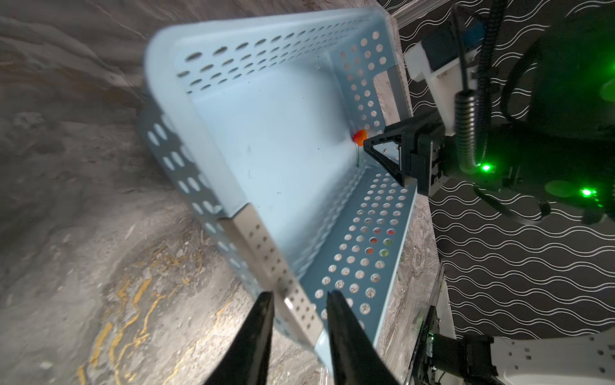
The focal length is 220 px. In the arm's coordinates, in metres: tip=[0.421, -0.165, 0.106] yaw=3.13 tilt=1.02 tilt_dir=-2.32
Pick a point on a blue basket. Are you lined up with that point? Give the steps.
Blue basket: pixel (261, 87)
Spot straight below the gripper: (208, 277)
Error right in the image: about 0.031 m
Error up in the image: about 0.156 m
Image right, in the arm's axes = (cos(yaw), sin(yaw)) = (cos(3.13), sin(3.13)) = (-1.000, 0.012)
Image up, in the arm's axes = (-sin(yaw), cos(yaw)) = (-0.012, -1.000)
Move = error right * image right + error up * image up = 0.031 * (-1.000, 0.012) + 0.156 * (-0.012, -1.000) = (-0.033, -0.156) m
Goal = tip + move = (0.421, -0.165) + (-0.033, -0.156) = (0.388, -0.321) m
Length of the move = sqrt((-0.033)^2 + (-0.156)^2) = 0.159 m
Lined up (within 0.02 m)? 0.159 >= 0.02, so no
